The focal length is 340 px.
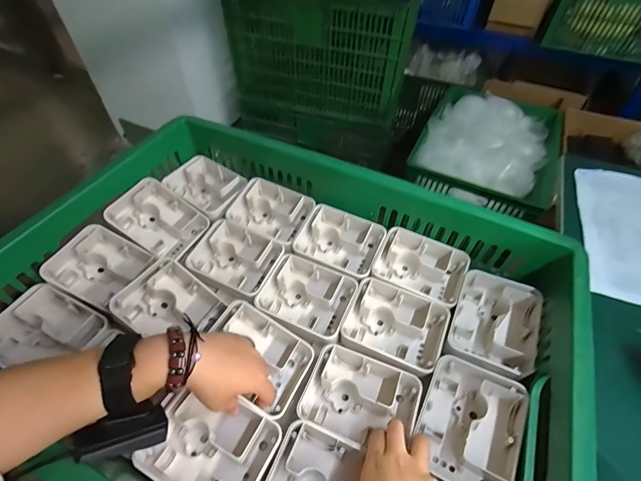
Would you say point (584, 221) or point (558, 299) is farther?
point (584, 221)

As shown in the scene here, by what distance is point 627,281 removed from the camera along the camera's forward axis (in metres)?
0.477

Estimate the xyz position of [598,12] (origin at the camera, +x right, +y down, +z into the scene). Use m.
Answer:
(1.038, -0.852, 1.254)

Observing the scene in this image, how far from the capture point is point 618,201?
22.34 inches

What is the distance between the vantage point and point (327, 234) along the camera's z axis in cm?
56.1

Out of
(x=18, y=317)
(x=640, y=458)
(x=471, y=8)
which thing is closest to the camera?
(x=640, y=458)

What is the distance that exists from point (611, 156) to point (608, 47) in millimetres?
420

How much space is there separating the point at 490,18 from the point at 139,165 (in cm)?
163.7

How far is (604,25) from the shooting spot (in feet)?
4.182

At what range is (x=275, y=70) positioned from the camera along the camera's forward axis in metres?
1.264

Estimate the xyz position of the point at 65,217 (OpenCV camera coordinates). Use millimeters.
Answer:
(-342, -31, 450)

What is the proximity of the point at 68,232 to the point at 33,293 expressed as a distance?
89 millimetres

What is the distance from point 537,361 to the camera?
15.73 inches

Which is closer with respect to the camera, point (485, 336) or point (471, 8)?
point (485, 336)

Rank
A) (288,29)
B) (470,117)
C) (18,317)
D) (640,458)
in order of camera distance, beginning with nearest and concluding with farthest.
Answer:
(640,458) → (18,317) → (288,29) → (470,117)

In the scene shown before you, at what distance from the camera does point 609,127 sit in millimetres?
1400

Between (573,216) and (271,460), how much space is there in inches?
22.81

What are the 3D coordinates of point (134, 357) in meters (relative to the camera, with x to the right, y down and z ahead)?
(-0.161, 0.101, 0.290)

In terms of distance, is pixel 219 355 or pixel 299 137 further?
pixel 299 137

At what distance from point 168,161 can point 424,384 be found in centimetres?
53.3

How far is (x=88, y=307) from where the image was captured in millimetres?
432

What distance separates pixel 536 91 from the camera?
5.551ft

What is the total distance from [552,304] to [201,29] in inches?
66.74
